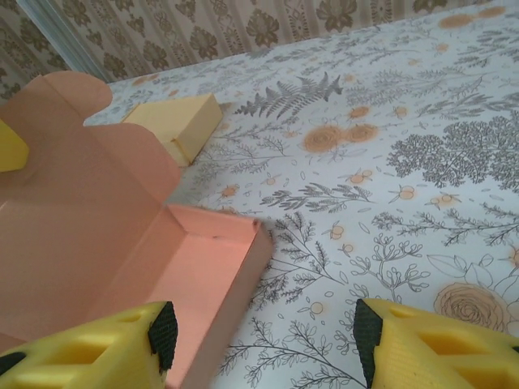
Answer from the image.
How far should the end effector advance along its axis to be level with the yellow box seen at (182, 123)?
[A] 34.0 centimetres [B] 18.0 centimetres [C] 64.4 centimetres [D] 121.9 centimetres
A
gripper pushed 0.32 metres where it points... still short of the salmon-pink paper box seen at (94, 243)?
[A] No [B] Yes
A
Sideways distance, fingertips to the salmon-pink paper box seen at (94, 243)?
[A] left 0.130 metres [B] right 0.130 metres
A
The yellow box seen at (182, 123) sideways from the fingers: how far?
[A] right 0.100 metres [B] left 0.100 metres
B
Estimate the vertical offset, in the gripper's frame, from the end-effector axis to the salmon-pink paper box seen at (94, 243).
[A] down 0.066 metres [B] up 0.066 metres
A
